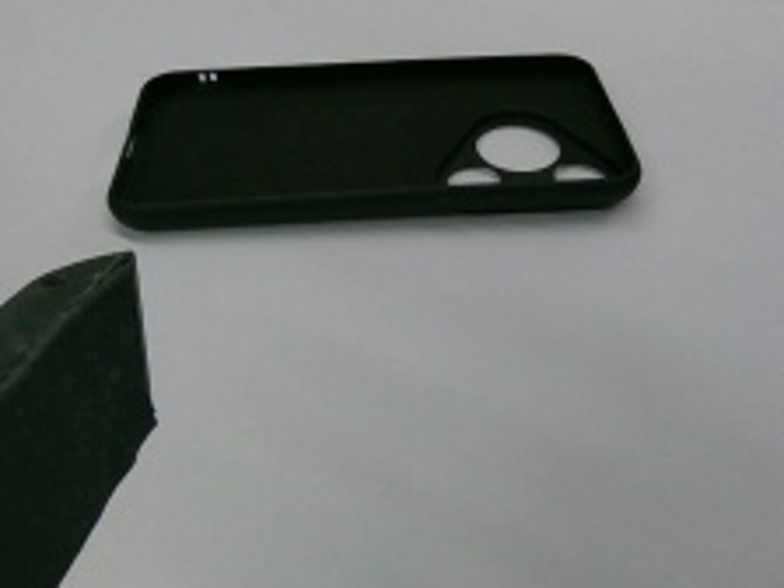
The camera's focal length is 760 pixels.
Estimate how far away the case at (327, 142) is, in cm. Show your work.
Physical size ≈ 17.1 cm
Endpoints: (125, 152), (621, 129)
Size in the image = √((621 - 125)² + (152 - 129)²) = 497 px
Distance = focal length × physical size / size in the image = 760 × 17.1 / 497 = 26.1 cm
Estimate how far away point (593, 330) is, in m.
0.21
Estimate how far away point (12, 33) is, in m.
0.32
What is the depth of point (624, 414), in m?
0.19
